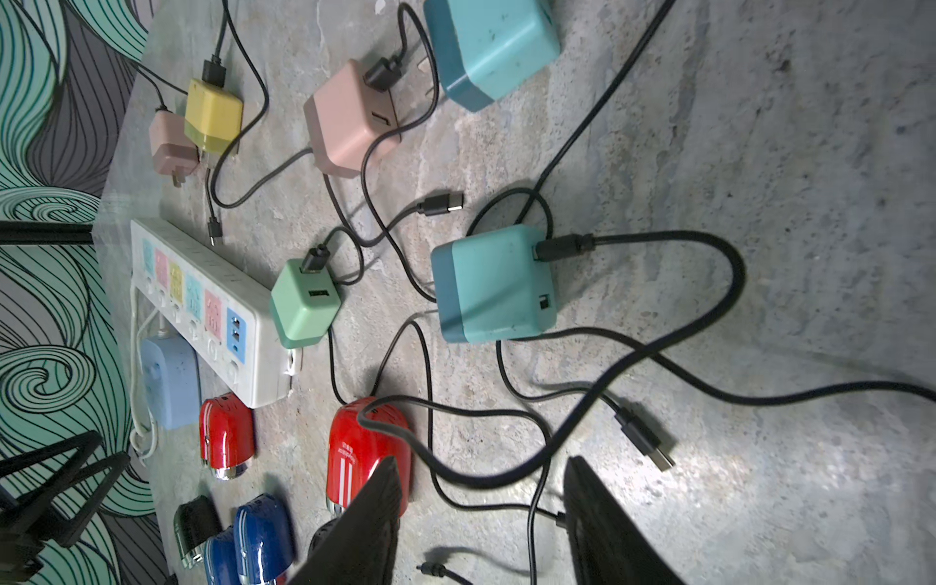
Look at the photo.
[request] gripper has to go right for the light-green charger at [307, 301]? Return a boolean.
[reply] false
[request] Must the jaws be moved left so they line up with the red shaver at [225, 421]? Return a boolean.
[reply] true
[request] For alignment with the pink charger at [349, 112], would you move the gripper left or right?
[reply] left
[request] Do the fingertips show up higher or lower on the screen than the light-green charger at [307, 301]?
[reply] lower
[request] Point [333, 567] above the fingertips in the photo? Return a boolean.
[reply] false
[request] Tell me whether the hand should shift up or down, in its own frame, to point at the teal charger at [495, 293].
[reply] up
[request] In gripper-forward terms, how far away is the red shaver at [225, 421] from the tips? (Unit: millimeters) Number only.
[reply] 155
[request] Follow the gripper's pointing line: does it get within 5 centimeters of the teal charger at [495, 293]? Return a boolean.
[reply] true
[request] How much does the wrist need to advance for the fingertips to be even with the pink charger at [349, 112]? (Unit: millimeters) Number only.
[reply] 126
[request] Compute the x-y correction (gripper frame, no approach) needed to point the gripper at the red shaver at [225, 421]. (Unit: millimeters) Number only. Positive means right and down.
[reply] -232, 148
